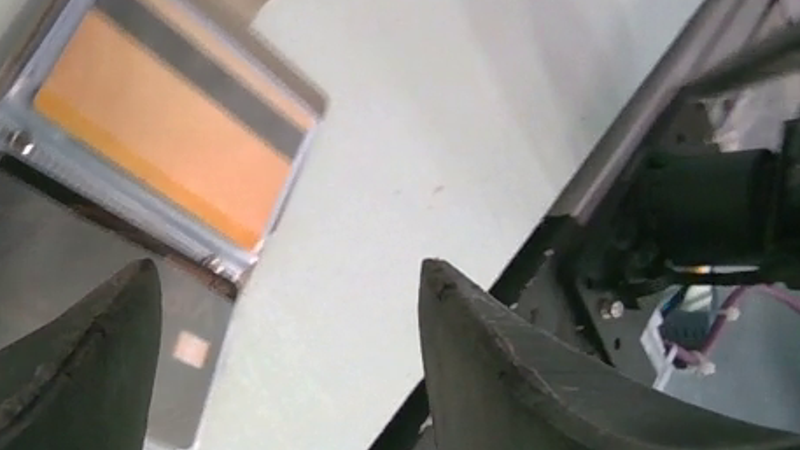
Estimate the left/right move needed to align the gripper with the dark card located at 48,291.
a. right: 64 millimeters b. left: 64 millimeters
b
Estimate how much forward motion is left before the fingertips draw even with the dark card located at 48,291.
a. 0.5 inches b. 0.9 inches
b
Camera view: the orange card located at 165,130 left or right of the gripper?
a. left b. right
a
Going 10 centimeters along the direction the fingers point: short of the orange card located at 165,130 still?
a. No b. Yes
a
